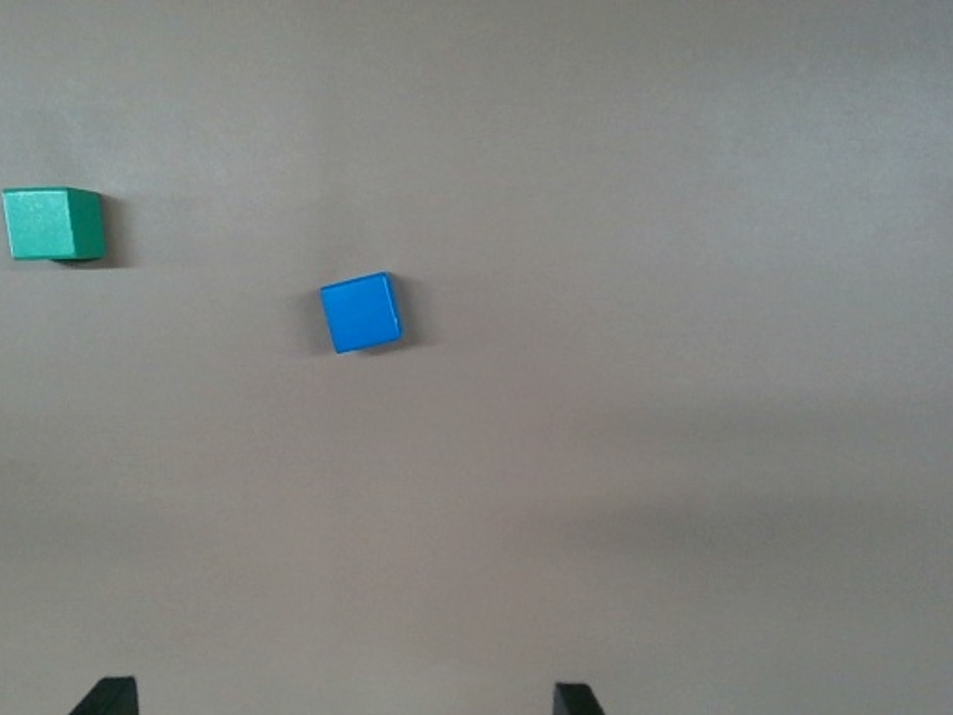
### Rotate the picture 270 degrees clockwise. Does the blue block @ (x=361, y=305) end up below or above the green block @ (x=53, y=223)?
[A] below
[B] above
B

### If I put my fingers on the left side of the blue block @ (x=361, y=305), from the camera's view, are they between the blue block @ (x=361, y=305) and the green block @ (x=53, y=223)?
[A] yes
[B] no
A

